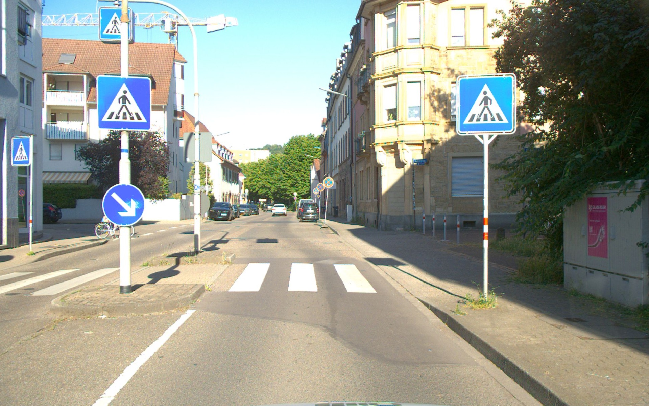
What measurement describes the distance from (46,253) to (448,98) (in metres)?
18.0

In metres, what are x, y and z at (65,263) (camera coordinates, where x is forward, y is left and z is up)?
(15.02, 7.27, -1.67)

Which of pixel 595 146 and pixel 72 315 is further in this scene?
pixel 595 146

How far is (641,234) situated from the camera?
7.08 meters

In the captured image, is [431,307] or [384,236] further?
[384,236]

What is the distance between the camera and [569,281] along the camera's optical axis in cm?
904

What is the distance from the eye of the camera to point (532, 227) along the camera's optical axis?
883cm

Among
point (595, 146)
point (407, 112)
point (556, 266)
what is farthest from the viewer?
point (407, 112)

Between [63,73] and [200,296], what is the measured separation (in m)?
45.9

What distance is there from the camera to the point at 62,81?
47.7 metres

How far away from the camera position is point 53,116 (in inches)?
1878

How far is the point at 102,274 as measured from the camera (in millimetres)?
12069

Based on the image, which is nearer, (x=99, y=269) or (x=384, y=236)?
(x=99, y=269)

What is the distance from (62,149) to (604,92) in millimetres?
46472

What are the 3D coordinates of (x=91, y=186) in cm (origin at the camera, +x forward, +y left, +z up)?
(4313, 1887, 96)

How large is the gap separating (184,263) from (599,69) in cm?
960

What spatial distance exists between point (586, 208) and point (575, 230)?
0.48m

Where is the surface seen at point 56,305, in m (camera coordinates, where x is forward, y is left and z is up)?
(8.40, 4.21, -1.54)

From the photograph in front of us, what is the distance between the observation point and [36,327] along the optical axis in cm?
696

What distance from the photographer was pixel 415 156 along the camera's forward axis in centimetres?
2591

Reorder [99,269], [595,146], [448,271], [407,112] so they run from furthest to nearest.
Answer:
[407,112] > [99,269] > [448,271] > [595,146]

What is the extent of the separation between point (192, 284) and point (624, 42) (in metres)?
7.89

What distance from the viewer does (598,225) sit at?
317 inches
